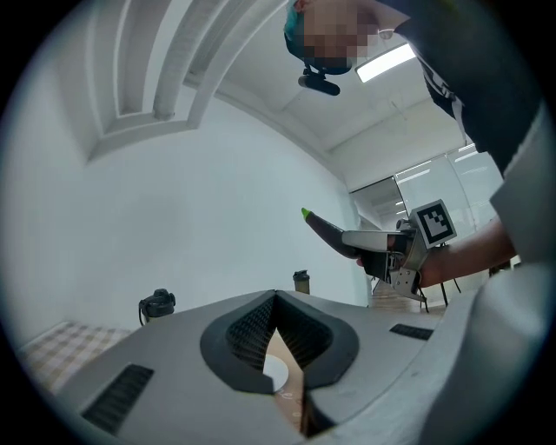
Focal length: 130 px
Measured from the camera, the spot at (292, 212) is 3.6ft away.
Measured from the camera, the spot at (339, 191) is 6.9ft away.
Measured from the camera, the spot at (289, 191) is 3.7ft away.
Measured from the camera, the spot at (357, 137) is 7.7ft away.
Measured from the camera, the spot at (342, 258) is 5.0ft away.
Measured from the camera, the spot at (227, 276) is 2.0ft away.
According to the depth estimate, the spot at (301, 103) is 5.5ft from the camera.
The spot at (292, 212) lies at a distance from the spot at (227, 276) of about 2.3ft.
